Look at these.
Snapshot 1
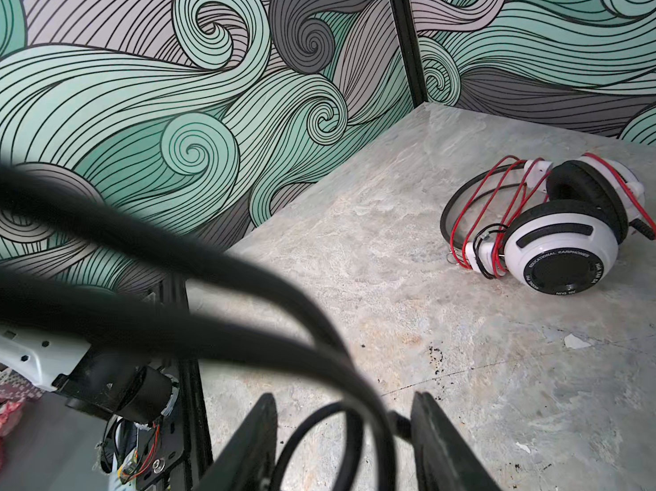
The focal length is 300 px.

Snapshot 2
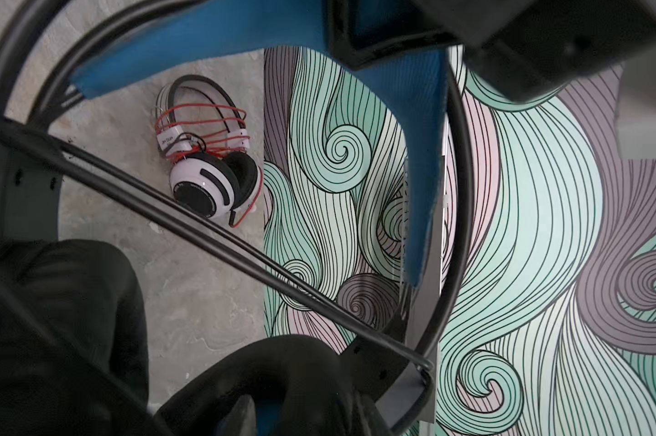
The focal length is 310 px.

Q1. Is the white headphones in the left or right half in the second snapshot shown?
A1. left

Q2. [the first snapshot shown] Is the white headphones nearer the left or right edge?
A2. right

